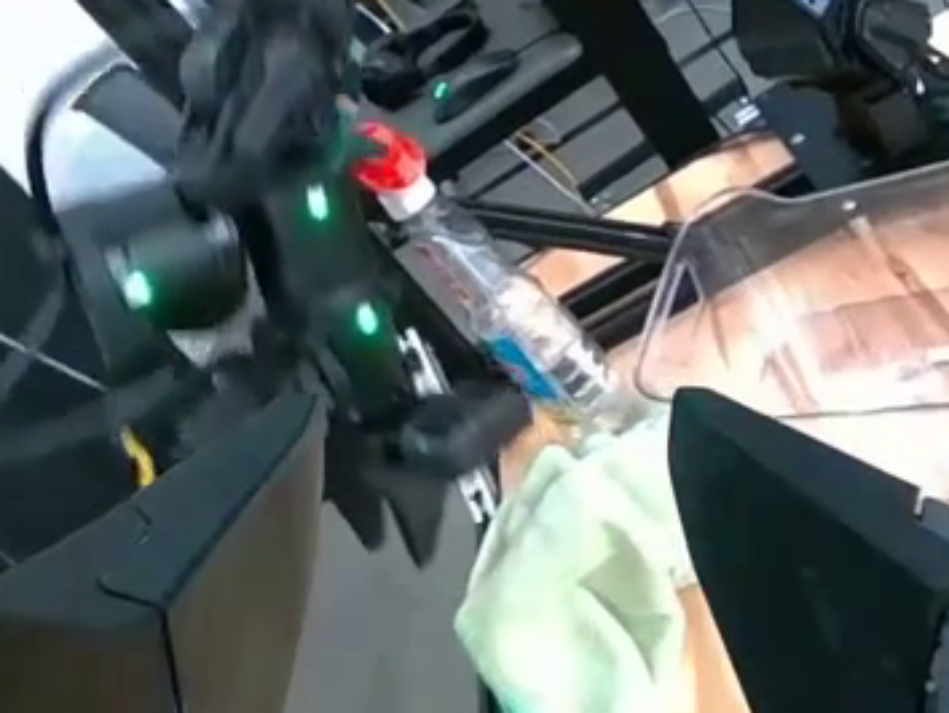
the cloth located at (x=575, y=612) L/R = right
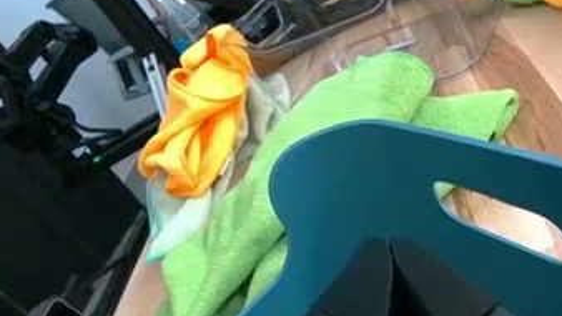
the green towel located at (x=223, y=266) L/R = left
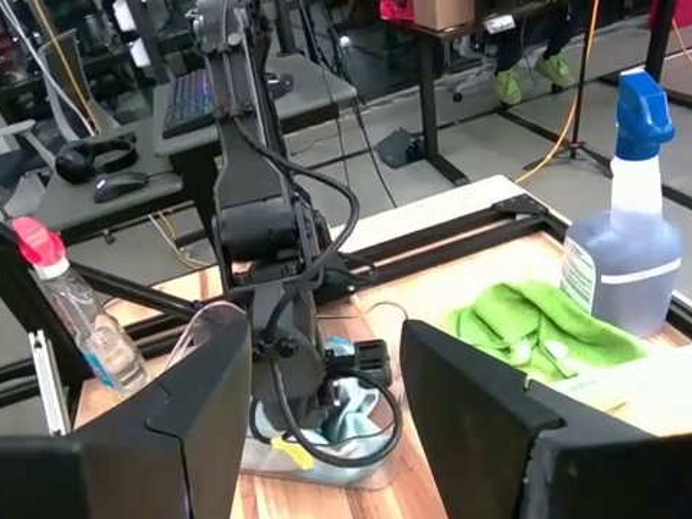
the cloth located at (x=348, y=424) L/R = right
